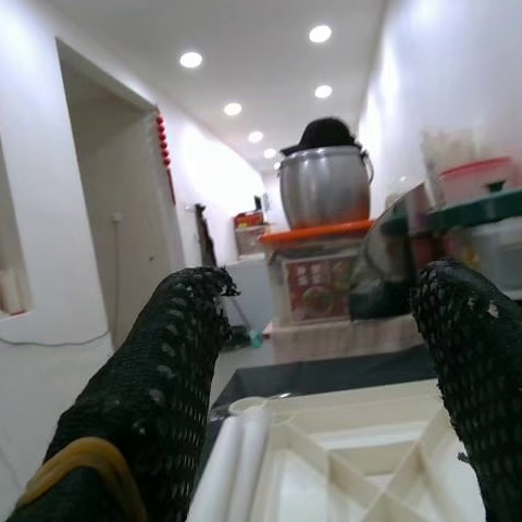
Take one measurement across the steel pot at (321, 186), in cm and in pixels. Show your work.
Real size ≈ 30.1 cm
Edge pixels: (280, 191), (371, 181)
Size in the image = √((371 - 280)² + (191 - 181)²) = 92 px
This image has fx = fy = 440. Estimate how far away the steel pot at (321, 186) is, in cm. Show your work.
Depth = focal length · real size / size in the image = 440 · 30.1 / 92 = 144.0 cm
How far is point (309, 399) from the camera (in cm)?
66.4
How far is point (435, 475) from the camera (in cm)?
45.0
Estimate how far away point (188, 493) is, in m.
0.073
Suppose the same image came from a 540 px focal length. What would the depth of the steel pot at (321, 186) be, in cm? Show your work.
Depth = focal length · real size / size in the image = 540 · 30.1 / 92 = 176.7 cm
